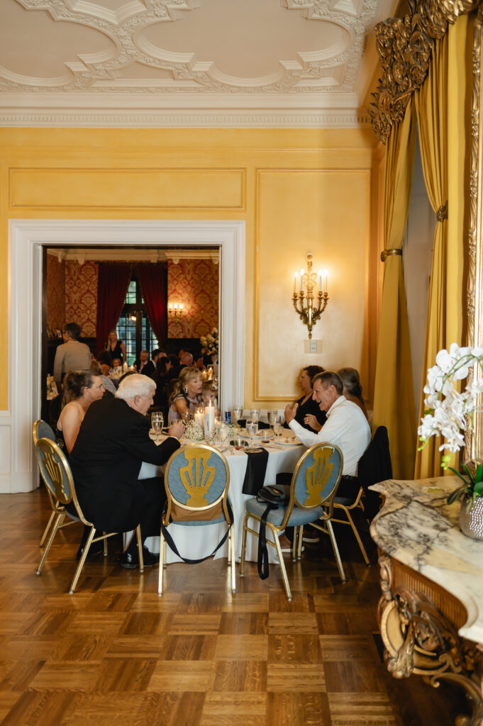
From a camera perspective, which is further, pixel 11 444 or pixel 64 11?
pixel 11 444

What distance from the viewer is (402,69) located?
388 cm

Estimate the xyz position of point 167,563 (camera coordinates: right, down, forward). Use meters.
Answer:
(-0.55, 1.49, 4.21)

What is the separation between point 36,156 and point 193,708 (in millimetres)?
5549

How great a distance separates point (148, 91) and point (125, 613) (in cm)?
490

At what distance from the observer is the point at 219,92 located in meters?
5.78

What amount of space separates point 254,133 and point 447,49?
122 inches

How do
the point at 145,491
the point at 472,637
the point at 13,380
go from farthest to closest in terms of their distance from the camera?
the point at 13,380 → the point at 145,491 → the point at 472,637

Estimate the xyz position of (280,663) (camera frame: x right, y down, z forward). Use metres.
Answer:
(0.20, 1.53, 2.89)

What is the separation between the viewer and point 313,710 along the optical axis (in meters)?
2.52

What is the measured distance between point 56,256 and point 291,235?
356 inches

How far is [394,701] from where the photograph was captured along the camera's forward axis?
2574 mm

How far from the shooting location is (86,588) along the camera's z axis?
3.80 m

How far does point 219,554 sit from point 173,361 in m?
4.75

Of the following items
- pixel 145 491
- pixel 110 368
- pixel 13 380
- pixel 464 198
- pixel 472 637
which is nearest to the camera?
pixel 472 637

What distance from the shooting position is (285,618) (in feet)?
11.1

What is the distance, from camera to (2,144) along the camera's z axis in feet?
20.0

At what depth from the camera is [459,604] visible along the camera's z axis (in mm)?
1817

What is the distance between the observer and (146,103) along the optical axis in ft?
19.4

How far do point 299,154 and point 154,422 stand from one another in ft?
11.0

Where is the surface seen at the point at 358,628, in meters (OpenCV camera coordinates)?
(0.67, 1.53, 3.26)

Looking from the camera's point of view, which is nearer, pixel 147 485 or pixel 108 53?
pixel 147 485
